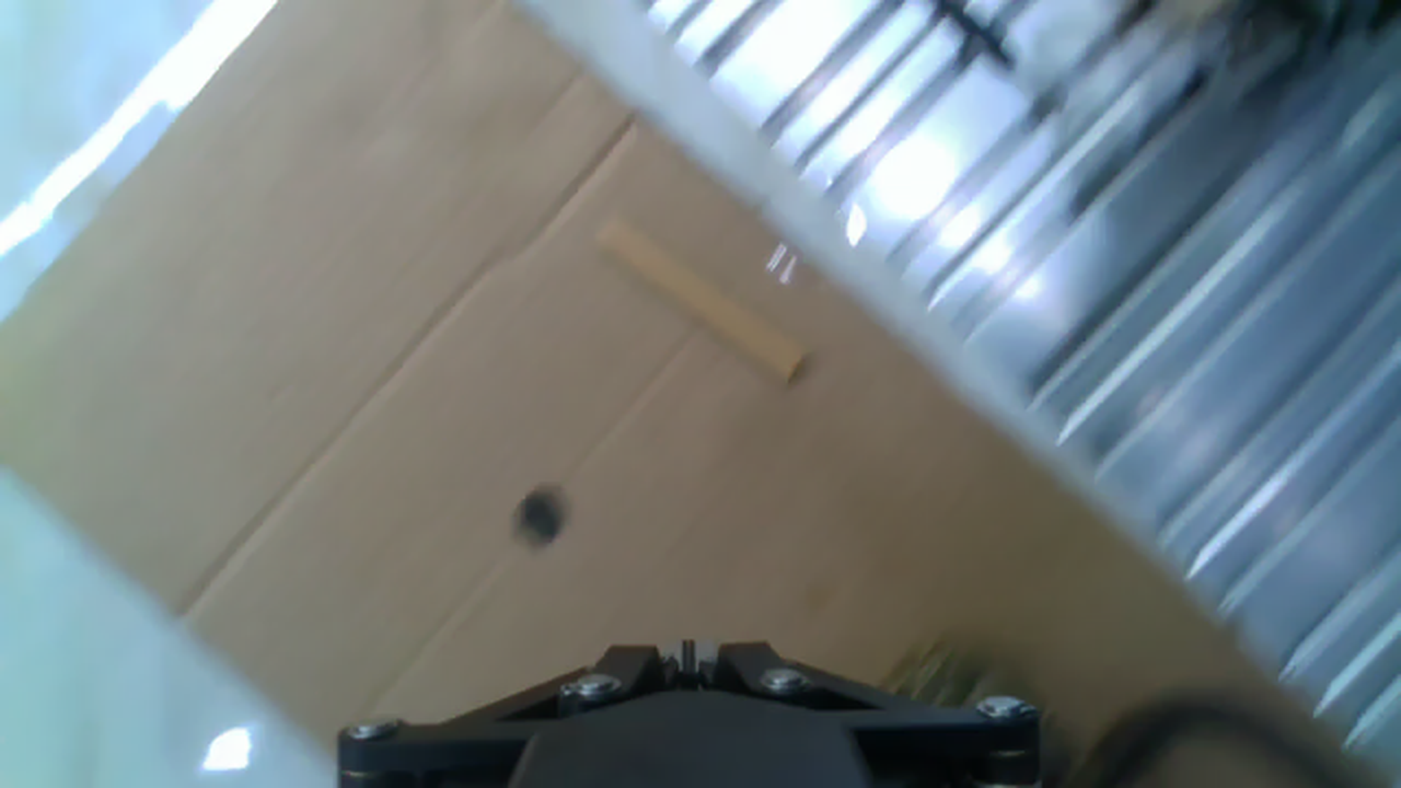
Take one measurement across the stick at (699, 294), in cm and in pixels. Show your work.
Actual size ≈ 10.3 cm
Edges: (607, 226), (798, 369)
Size in the image = √((798 − 607)² + (369 − 226)²) = 239 px
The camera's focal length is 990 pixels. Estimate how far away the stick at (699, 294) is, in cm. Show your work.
Depth = focal length × actual size ÷ size in the image = 990 × 10.3 ÷ 239 = 42.7 cm
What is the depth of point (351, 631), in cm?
42.2
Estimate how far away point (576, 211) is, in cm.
42.6
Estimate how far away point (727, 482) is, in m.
0.42
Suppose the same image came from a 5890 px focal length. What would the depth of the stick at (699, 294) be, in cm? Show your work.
Depth = focal length × actual size ÷ size in the image = 5890 × 10.3 ÷ 239 = 253.8 cm
